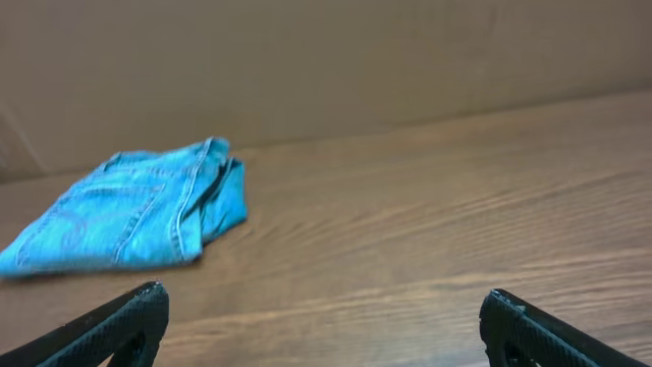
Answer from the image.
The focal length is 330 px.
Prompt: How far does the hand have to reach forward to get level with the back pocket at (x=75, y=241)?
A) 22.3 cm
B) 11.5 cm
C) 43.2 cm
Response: A

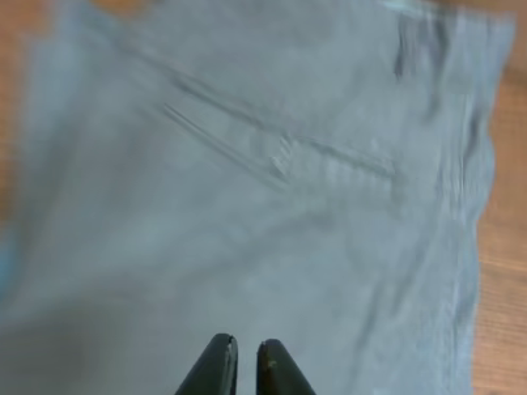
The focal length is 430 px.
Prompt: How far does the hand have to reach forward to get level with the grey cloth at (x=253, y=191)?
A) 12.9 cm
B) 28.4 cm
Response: A

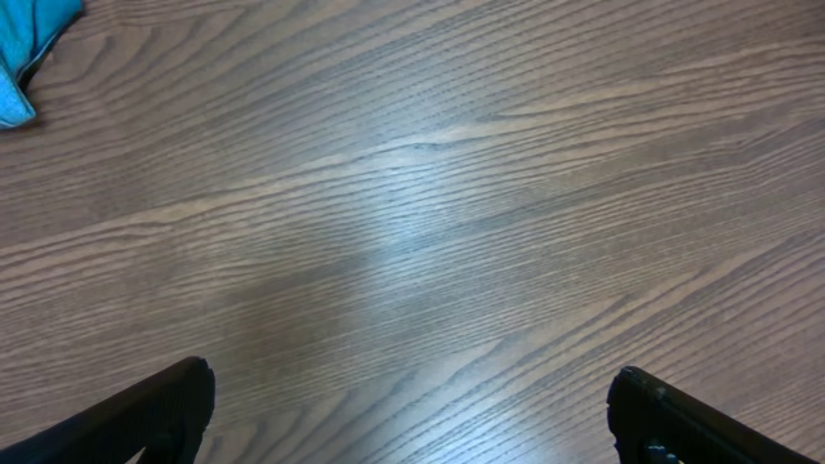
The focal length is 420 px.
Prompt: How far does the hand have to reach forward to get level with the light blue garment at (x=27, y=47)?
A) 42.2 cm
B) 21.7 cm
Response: B

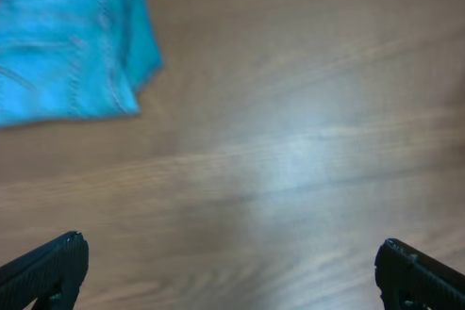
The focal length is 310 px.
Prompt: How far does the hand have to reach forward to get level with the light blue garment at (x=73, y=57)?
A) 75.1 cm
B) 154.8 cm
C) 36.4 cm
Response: C

